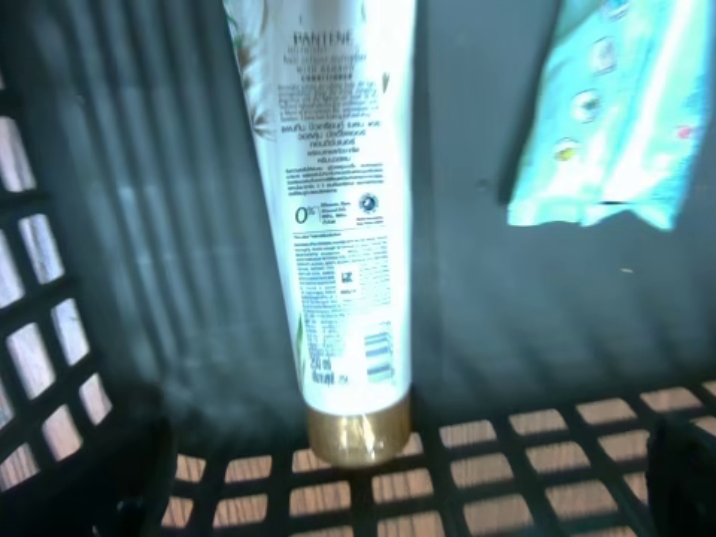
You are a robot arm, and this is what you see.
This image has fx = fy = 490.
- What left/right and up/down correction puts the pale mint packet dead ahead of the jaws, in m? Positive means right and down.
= +0.085, -0.046
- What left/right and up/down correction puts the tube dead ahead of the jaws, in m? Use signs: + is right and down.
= -0.029, -0.067
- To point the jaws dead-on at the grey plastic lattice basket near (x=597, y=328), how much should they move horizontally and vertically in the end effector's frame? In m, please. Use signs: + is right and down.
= +0.103, +0.069
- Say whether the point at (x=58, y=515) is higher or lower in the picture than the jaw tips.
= lower
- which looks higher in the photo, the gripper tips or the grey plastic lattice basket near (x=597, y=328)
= the grey plastic lattice basket near (x=597, y=328)
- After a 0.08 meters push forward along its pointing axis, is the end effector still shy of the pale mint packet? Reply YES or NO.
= YES
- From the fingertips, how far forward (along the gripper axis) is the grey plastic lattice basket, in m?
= 0.148
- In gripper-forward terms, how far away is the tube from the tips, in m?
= 0.128
